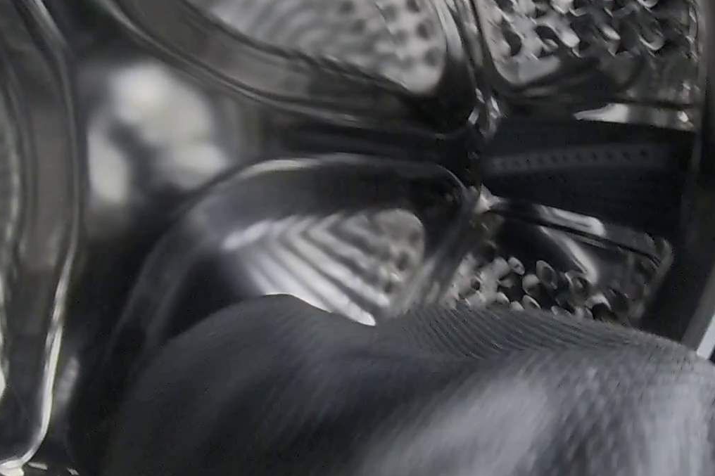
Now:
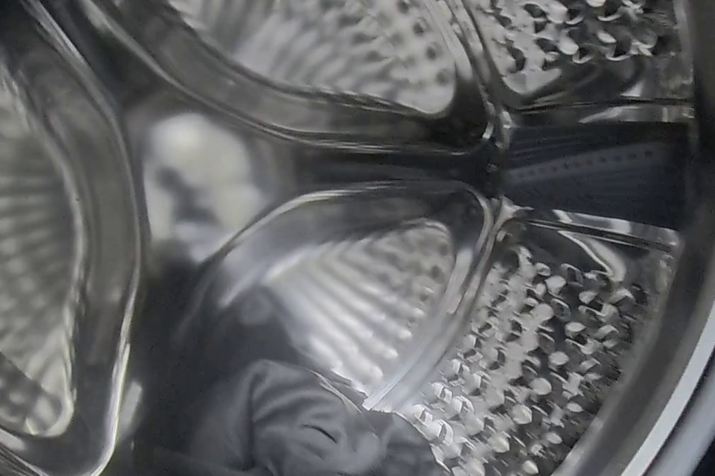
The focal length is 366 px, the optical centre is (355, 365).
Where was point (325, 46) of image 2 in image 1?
[310, 9]
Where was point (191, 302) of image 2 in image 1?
[137, 270]
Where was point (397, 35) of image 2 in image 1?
[389, 6]
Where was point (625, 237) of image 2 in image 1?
[608, 240]
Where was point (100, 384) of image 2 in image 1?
[32, 356]
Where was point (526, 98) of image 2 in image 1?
[516, 87]
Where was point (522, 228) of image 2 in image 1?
[499, 221]
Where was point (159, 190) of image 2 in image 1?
[109, 146]
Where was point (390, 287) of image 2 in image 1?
[355, 271]
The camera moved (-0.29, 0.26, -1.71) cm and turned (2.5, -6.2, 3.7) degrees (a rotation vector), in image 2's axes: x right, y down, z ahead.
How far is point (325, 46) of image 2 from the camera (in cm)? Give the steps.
Same point in image 1: (310, 9)
Lens distortion: too large to triangulate
Depth by eye ≈ 19.4 cm
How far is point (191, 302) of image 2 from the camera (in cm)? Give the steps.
Same point in image 1: (137, 270)
Lens distortion: too large to triangulate
Depth by eye ≈ 21.2 cm
